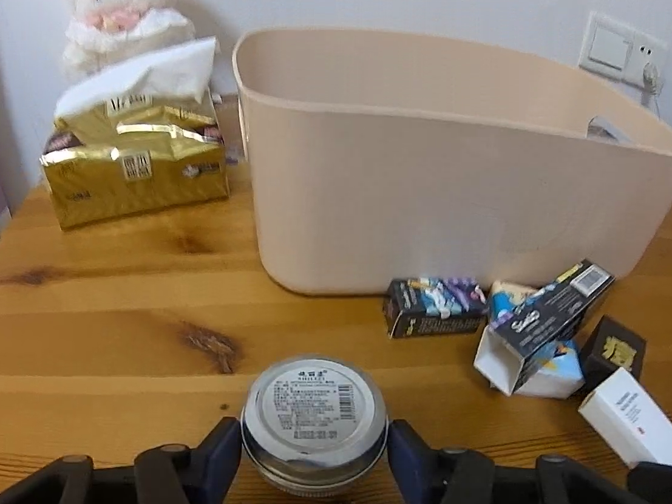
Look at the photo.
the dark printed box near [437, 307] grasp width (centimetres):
3.1
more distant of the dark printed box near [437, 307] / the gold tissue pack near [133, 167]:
gold tissue pack
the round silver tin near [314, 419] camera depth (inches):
5.6
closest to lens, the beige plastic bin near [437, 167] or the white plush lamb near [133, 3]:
beige plastic bin
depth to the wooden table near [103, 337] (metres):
0.236
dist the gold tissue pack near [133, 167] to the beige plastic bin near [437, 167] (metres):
0.210
